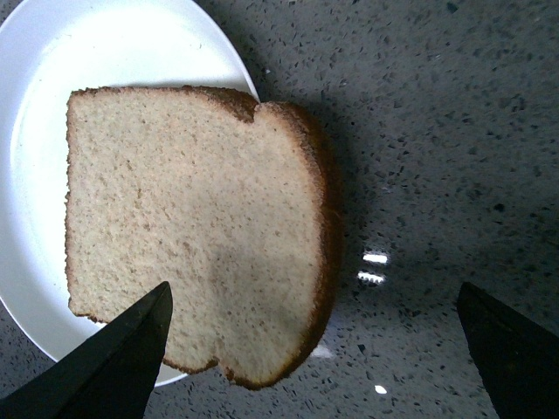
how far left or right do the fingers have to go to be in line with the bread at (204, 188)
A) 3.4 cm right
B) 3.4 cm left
B) 3.4 cm left
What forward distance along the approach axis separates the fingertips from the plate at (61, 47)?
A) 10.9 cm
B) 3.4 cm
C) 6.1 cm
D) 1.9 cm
A) 10.9 cm
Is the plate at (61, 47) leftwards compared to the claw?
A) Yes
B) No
A) Yes
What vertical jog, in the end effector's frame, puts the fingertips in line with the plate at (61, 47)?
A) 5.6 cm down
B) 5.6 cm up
B) 5.6 cm up
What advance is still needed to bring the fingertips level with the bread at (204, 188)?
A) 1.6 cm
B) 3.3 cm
B) 3.3 cm
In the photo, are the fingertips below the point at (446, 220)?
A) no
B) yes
B) yes
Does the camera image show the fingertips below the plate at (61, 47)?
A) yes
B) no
A) yes
